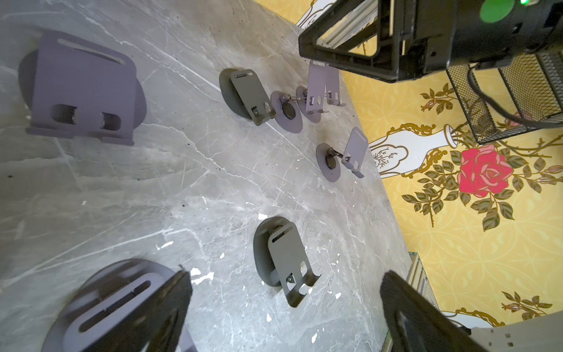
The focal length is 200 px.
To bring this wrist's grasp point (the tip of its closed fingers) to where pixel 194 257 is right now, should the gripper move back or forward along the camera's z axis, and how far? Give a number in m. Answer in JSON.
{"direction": "forward", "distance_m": 0.104}

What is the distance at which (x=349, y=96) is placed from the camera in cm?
64.9

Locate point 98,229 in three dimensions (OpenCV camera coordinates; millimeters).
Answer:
(-149, 44, 158)

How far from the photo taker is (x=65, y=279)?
13.9 cm

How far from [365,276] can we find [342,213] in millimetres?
126

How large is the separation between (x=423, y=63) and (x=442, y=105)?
56.7 centimetres

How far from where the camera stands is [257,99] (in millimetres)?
309

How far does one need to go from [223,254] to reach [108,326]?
0.332 ft

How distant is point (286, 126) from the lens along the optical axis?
366mm

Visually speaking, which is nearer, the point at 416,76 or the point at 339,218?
the point at 416,76

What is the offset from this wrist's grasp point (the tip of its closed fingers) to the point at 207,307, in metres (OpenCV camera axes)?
(-0.075, 0.076, 0.099)

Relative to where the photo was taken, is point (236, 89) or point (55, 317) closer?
point (55, 317)

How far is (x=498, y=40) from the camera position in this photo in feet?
0.38

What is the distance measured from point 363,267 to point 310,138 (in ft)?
0.90

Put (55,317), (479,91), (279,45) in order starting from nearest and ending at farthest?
(55,317) → (279,45) → (479,91)

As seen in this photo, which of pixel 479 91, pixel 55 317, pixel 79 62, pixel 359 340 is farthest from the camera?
pixel 479 91

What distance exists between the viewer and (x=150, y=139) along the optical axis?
0.667 ft

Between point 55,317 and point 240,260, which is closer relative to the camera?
point 55,317

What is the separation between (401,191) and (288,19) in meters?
0.60

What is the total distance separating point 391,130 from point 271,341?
633 mm

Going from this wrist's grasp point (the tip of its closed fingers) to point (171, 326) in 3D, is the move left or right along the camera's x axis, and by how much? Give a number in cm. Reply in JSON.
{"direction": "left", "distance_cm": 4.8}

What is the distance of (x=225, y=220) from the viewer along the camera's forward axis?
0.23 meters

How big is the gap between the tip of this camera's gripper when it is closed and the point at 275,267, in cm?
17.7

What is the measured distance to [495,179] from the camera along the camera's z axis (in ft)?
1.67

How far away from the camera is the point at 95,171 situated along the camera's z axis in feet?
0.55

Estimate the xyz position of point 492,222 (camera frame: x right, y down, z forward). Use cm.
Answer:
(56.2, 12.9, 52.6)

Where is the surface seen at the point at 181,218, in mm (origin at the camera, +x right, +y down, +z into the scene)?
(-104, 45, 202)
